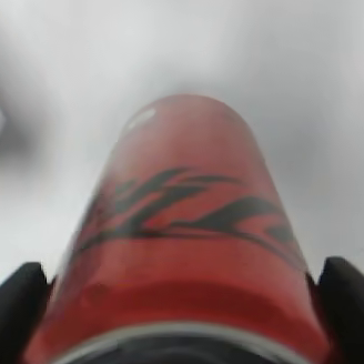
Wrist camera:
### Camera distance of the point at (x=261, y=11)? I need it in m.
I'd estimate 0.242 meters.

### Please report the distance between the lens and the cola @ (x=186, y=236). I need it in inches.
About 3.7 inches.

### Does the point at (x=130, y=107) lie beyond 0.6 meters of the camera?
no

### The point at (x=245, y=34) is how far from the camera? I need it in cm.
Somewhere near 24.5 centimeters.

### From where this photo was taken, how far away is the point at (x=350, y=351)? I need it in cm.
Close to 9.5 centimeters.

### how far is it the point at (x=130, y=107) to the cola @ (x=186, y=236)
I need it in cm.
~16.6 centimeters

